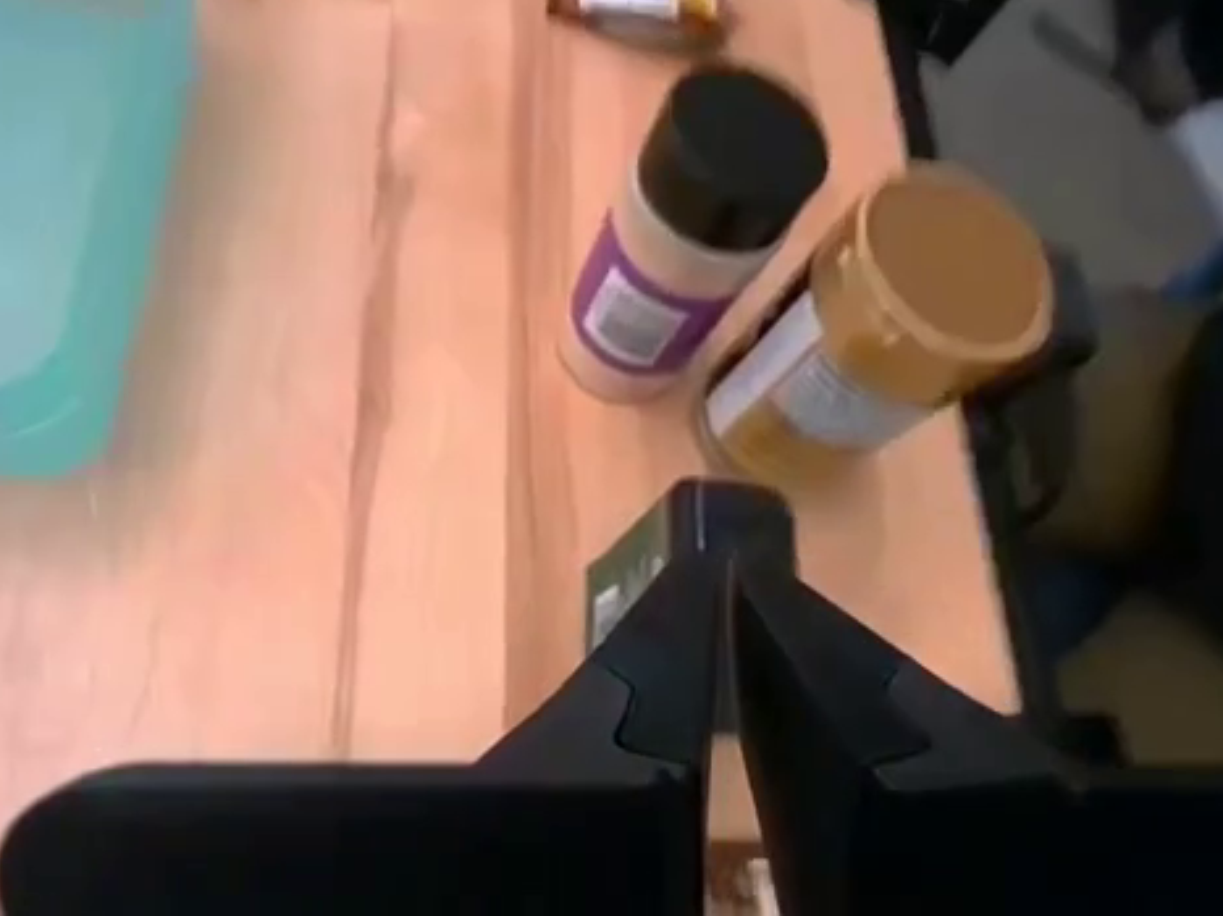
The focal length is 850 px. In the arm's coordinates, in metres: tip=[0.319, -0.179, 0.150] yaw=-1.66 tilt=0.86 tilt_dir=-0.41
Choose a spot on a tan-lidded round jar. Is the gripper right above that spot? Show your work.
Tan-lidded round jar: at (870, 332)
Where the gripper would land: (482, 741)
Gap right in the image ~ 0.068 m
Gap up in the image ~ 0.087 m
Image right, in the arm's axes = (cos(yaw), sin(yaw)) = (cos(-1.66), sin(-1.66)) = (-0.089, -0.996)
Image up, in the arm's axes = (-sin(yaw), cos(yaw)) = (0.996, -0.089)
Move = gap right * image right + gap up * image up = 0.068 * (-0.089, -0.996) + 0.087 * (0.996, -0.089) = (0.081, -0.075) m
Goal = tip + move = (0.319, -0.179) + (0.081, -0.075) = (0.400, -0.254) m
Length of the move = sqrt(0.081**2 + (-0.075)**2) = 0.110 m
Lined up (within 0.02 m)? 0.110 >= 0.02, so no
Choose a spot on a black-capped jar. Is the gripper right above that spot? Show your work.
Black-capped jar: at (686, 234)
Where the gripper would land: (482, 741)
Gap right in the image ~ 0.024 m
Gap up in the image ~ 0.113 m
Image right, in the arm's axes = (cos(yaw), sin(yaw)) = (cos(-1.66), sin(-1.66)) = (-0.089, -0.996)
Image up, in the arm's axes = (-sin(yaw), cos(yaw)) = (0.996, -0.089)
Move = gap right * image right + gap up * image up = 0.024 * (-0.089, -0.996) + 0.113 * (0.996, -0.089) = (0.110, -0.034) m
Goal = tip + move = (0.319, -0.179) + (0.110, -0.034) = (0.429, -0.213) m
Length of the move = sqrt(0.110**2 + (-0.034)**2) = 0.115 m
Lined up (within 0.02 m)? 0.115 >= 0.02, so no
